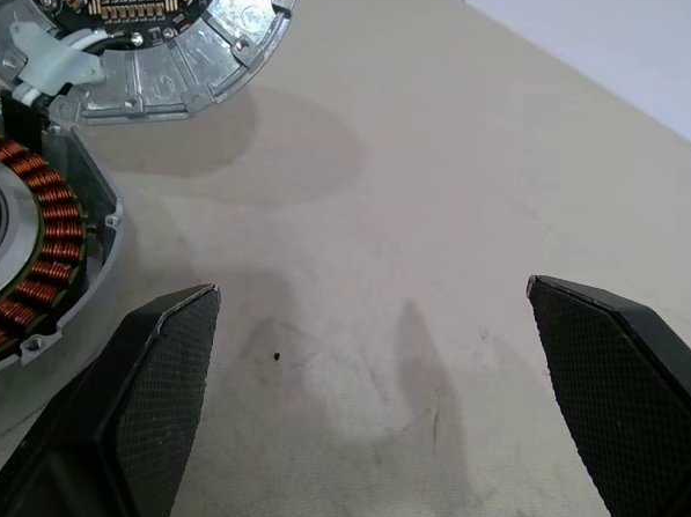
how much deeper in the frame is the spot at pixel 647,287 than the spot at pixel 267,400 11.9 cm
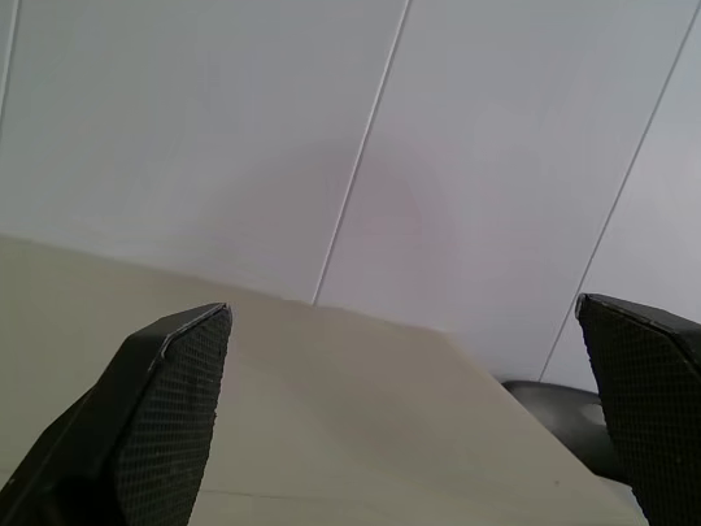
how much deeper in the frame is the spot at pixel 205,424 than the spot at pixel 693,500 2.1 cm
